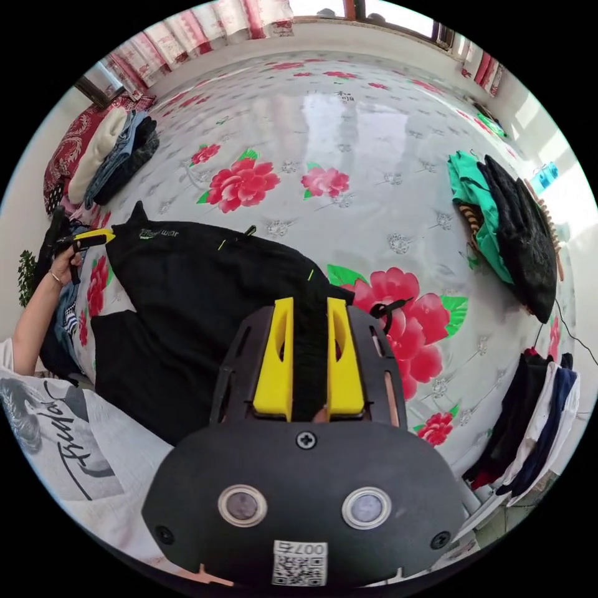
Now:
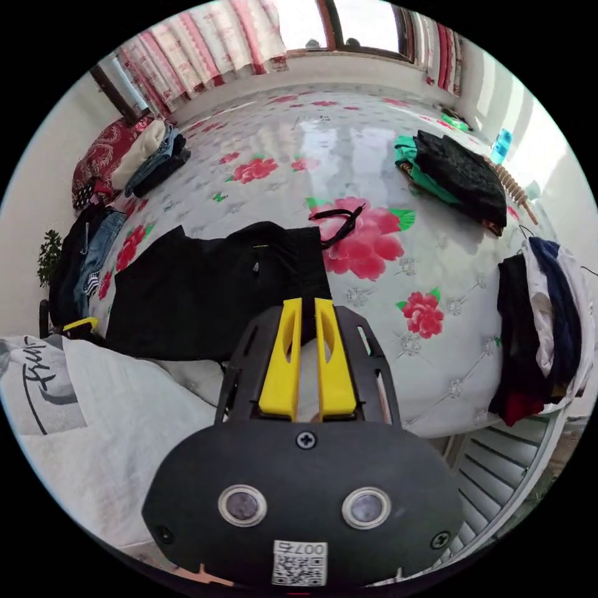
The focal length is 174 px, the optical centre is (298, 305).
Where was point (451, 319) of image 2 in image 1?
[458, 428]
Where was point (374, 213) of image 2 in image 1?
[421, 306]
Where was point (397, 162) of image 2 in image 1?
[457, 201]
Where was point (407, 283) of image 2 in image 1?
[432, 404]
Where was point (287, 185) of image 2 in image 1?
[295, 229]
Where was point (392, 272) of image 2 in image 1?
[421, 395]
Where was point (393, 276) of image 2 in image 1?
[421, 400]
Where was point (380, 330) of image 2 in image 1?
hidden
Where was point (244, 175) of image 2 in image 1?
[225, 194]
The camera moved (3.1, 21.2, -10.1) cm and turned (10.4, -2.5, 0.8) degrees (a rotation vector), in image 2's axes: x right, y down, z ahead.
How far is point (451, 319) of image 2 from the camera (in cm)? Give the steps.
Match in image 1: (458, 428)
Lens distortion: too large to triangulate
Depth ≈ 22.2 cm
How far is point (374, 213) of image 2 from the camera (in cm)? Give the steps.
Match in image 1: (421, 306)
Lens distortion: too large to triangulate
Depth ≈ 29.4 cm
